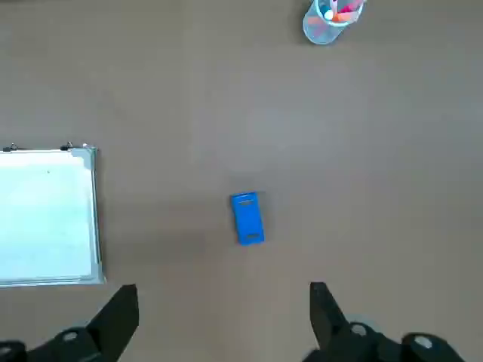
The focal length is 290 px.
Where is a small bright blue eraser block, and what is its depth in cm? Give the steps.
Position in the image: (245, 207)
Edge pixels: (243, 193), (252, 243)
Span in the image = √((252 − 243)² + (243 − 193)²) = 51 px
True span ≈ 10.8 cm
Depth = focal length × true span ÷ span in the image = 290 × 10.8 ÷ 51 = 61.4 cm
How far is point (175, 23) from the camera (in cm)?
61.0
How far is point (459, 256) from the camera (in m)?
0.674
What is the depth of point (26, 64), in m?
0.606
